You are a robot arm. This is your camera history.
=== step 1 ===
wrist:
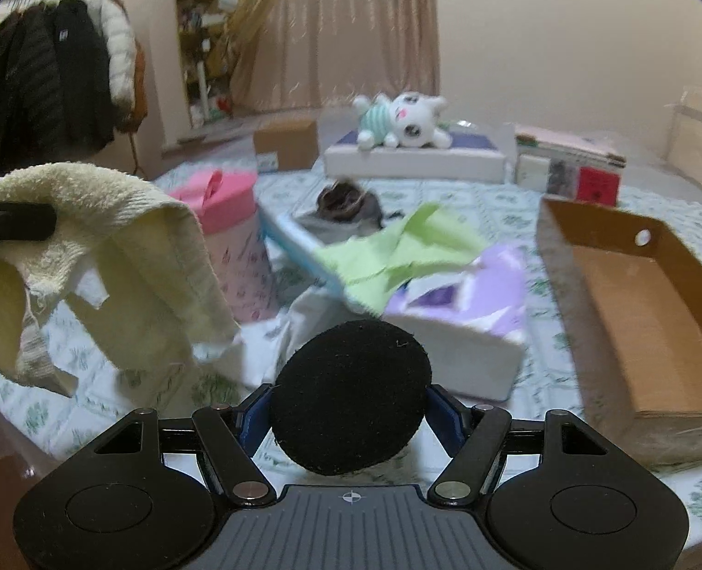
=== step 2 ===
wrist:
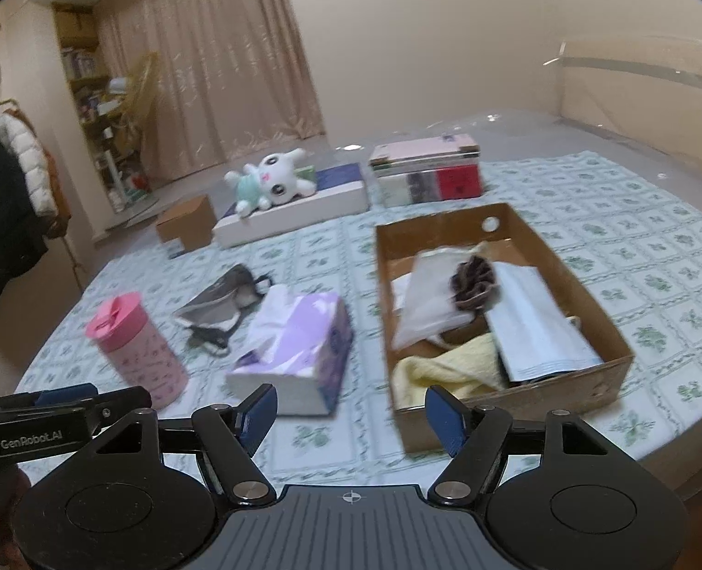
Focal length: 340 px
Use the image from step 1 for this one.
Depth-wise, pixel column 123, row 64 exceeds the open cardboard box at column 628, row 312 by 56 centimetres.
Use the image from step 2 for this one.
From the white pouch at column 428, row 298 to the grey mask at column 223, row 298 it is 30 centimetres.
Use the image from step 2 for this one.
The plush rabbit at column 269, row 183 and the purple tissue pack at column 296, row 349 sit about 50 centimetres from each other.
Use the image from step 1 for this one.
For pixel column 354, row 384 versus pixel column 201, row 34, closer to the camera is pixel column 354, row 384.
